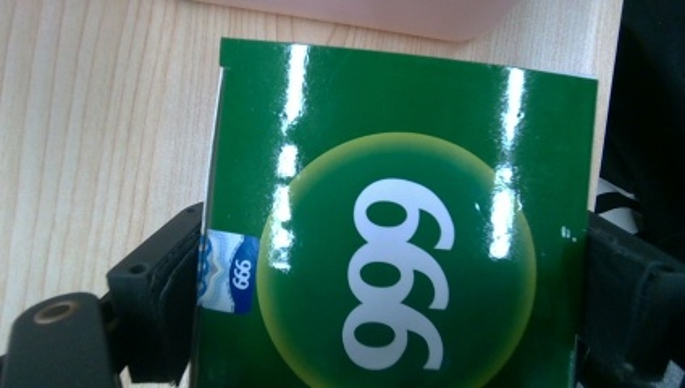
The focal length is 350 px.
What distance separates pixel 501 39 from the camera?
14.4 centimetres

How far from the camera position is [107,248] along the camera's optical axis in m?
0.142

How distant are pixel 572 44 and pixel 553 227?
11.2cm

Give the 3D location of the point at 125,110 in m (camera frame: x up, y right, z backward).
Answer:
(0.034, -0.089, -0.143)

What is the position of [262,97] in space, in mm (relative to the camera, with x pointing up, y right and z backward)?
(20, -16, -71)

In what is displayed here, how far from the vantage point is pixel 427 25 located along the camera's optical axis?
13.3 cm

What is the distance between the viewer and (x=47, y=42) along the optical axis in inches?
5.60

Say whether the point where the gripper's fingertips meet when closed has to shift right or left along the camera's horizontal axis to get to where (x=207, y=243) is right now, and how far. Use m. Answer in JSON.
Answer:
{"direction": "left", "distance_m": 0.038}

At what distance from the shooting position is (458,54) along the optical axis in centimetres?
14.5

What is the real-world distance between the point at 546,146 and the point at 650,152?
6.06 inches

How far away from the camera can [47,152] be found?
0.142 meters

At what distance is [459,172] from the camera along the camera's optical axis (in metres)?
0.072

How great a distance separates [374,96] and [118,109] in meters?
0.122

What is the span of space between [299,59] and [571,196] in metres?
0.063

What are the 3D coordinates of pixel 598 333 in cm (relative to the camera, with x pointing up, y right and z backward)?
(-2.8, 5.2, -7.0)

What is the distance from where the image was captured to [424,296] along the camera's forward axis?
2.82 inches

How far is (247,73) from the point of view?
0.232ft

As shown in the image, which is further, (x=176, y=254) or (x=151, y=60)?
(x=151, y=60)

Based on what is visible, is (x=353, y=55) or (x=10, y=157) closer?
(x=353, y=55)

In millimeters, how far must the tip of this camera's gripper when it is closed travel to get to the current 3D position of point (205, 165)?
74

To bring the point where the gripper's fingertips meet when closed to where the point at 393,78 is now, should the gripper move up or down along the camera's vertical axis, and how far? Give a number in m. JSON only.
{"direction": "up", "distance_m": 0.031}

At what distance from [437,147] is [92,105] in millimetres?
143

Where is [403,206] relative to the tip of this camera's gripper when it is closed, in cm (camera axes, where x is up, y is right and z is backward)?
(0.5, 0.3, 4.2)

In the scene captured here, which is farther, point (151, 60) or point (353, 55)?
point (151, 60)
